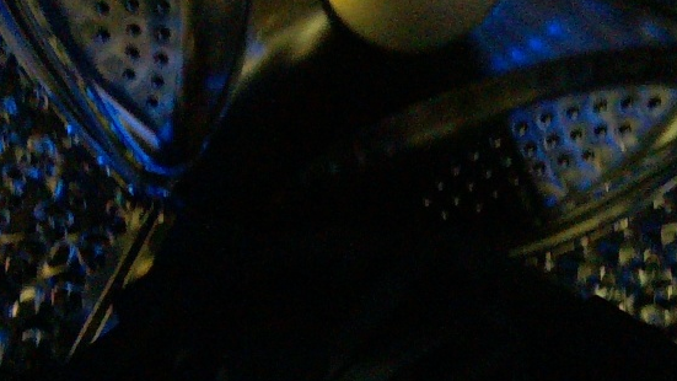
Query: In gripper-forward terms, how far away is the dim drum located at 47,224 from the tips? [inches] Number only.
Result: 6.2
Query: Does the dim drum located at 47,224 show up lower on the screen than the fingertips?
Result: no
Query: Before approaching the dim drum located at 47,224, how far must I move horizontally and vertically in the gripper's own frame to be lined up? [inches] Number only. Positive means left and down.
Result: [+6.7, +2.9]
